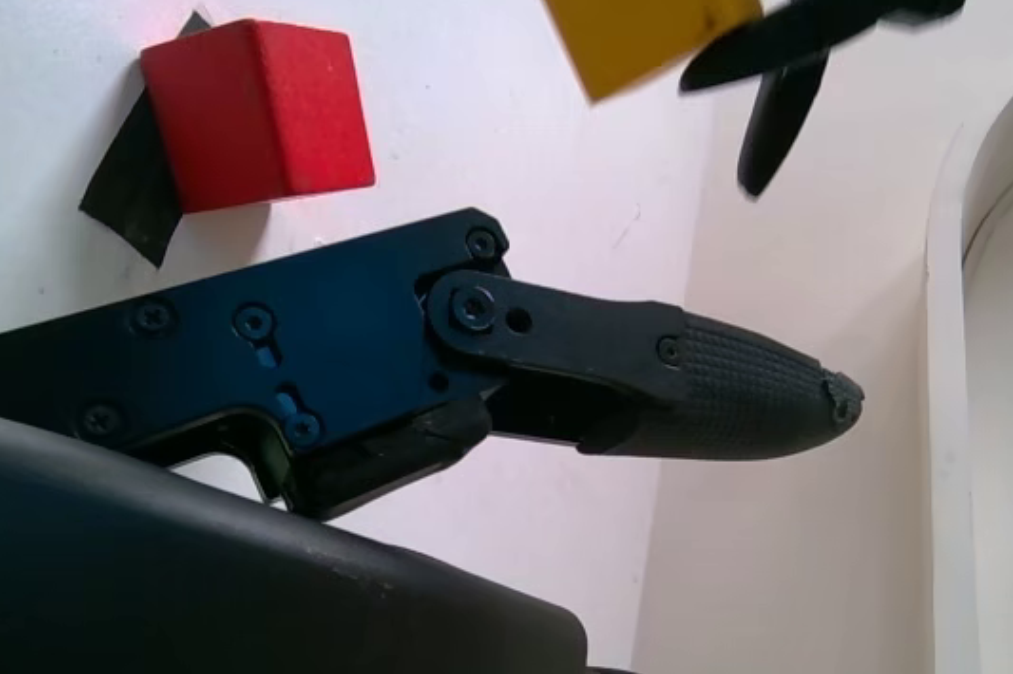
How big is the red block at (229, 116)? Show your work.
Physical span ≈ 6.1 cm
Edge pixels: (159, 130), (357, 93)
Span in pixels = sqrt((357 - 159)^2 + (130 - 93)^2) = 201 px
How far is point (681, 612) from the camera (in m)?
0.562
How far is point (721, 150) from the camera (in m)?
0.746
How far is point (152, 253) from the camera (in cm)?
22.6
